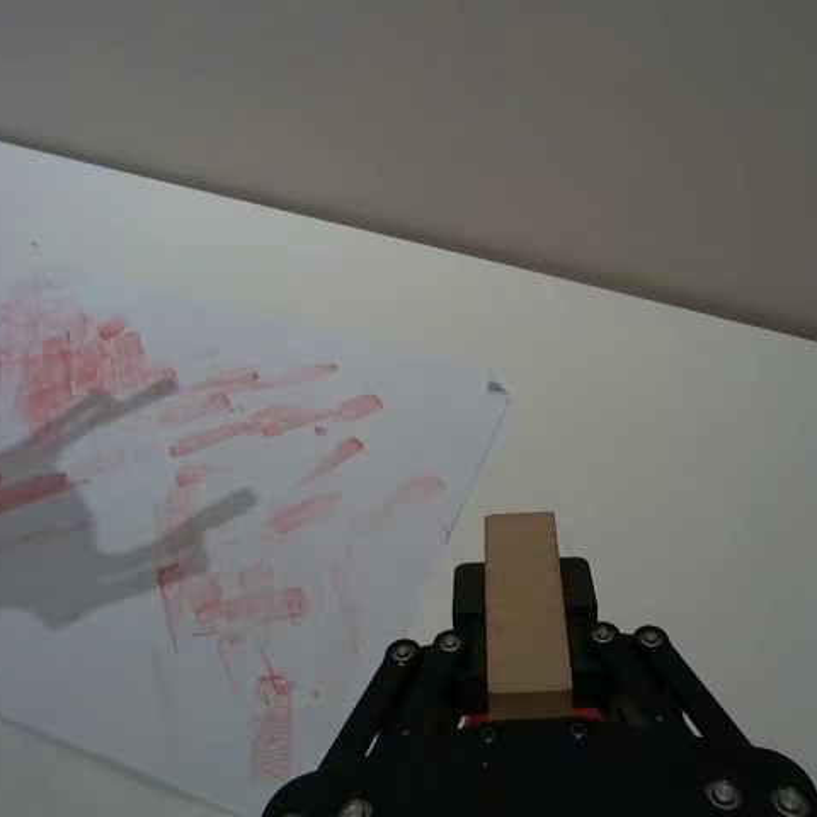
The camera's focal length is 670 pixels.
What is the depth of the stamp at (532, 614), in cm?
14.2
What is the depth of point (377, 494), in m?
0.291
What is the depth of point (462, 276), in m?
0.393
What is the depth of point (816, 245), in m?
0.341
